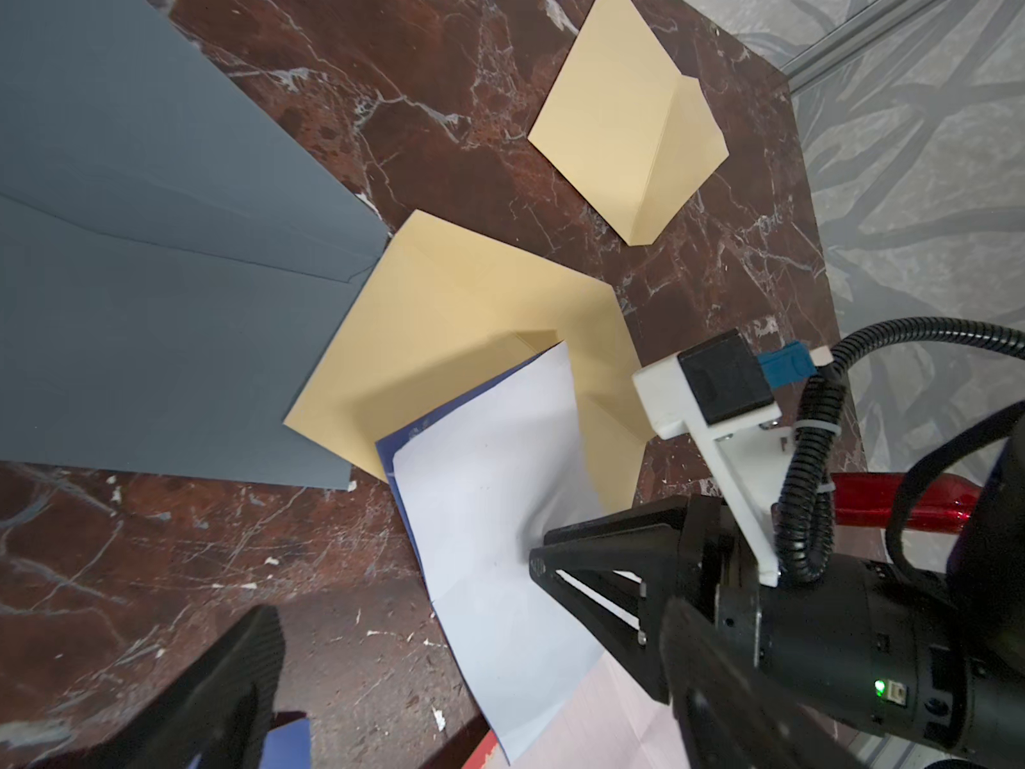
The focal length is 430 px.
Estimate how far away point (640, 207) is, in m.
0.35
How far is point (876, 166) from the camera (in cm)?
55.2
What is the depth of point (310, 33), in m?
0.23
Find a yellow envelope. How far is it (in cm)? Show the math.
Position in the image: (626, 132)
Edges: (567, 57), (695, 191)
Size in the image = √((695 − 567)² + (191 − 57)²) = 185 px
Physical size ≈ 14.2 cm
Depth = focal length × physical size / size in the image = 430 × 14.2 / 185 = 33.0 cm
